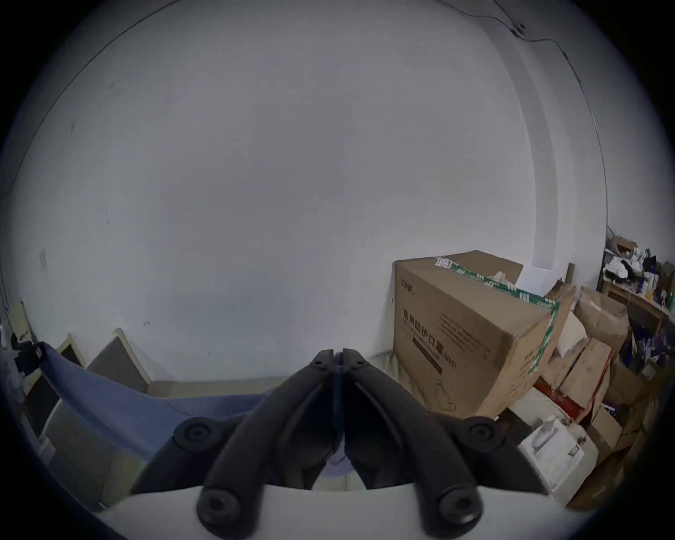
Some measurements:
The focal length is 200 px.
- How far off is the surface at [409, 143] from whoever took this picture? (in m)
- roughly 0.700 m
- how far away is the surface at [459, 352] from the camera in this shot
(in m)
- roughly 0.478 m
- How distant is the surface at [259, 364] from the surface at [459, 352]? (in m)
- roughly 0.852 m
- closer one? the surface at [259, 364] / the surface at [213, 215]
- the surface at [213, 215]
- I'd like the distance from the camera to the surface at [190, 198]. (in m)
- roughly 0.603 m
